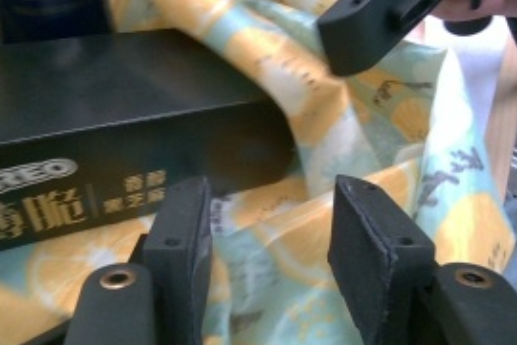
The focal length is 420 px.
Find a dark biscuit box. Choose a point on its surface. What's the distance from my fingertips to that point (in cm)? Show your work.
Where the fingertips would meet: at (269, 208), depth ~ 11.2 cm
Dark biscuit box: at (12, 144), depth ~ 11.5 cm
Ahead = object depth - fingertip depth = 11.5 - 11.2 = 0.3 cm
Right of the fingertips ~ -7.1 cm
Down from the fingertips ~ -1.7 cm
Total distance = sqrt(ahead**2 + right**2 + down**2) = sqrt(0.3**2 + (-7.1)**2 + (-1.7)**2) = 7.3 cm
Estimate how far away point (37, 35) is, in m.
0.148
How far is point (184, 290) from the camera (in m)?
0.072
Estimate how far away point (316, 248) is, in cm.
10.6
